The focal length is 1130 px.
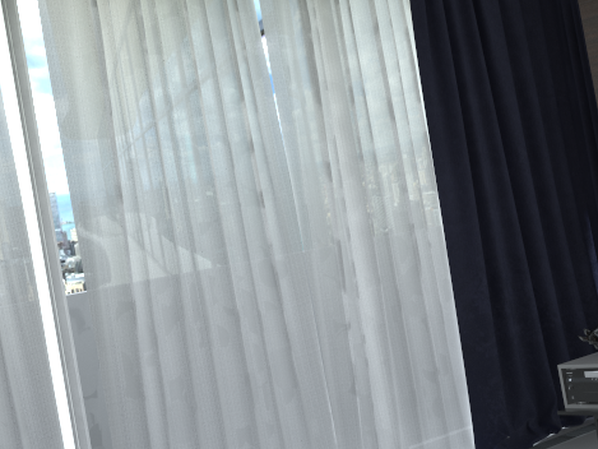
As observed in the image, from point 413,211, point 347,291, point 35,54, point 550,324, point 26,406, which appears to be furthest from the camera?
point 550,324

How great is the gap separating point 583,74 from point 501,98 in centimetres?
61

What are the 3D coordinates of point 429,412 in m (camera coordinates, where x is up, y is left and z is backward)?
(-0.90, -0.62, -5.46)

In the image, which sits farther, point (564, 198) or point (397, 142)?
point (564, 198)

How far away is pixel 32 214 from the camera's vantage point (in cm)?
442

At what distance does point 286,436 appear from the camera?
4914 mm

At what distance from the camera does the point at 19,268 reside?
13.9ft

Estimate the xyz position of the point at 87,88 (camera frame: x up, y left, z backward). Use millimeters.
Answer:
(546, 850, -4481)

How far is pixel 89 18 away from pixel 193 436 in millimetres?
1733

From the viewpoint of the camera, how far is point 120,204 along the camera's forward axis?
4.43m

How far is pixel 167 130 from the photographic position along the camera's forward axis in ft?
15.4

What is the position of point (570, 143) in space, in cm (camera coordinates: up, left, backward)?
(45, -151, -637)

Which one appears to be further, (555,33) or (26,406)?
(555,33)

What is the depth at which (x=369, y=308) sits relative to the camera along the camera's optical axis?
208 inches

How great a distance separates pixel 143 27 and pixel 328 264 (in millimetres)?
1368

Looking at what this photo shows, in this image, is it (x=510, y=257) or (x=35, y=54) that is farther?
(x=510, y=257)

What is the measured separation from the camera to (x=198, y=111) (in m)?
4.74

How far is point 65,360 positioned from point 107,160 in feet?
2.65

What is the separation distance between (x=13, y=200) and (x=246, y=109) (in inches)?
45.6

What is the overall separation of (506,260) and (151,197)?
2154 mm

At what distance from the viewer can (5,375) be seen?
4.11 metres

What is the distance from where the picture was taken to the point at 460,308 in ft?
18.5

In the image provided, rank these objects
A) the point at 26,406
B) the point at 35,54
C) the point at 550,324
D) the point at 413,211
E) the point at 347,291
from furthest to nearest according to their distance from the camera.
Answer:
the point at 550,324 > the point at 413,211 > the point at 347,291 > the point at 35,54 > the point at 26,406
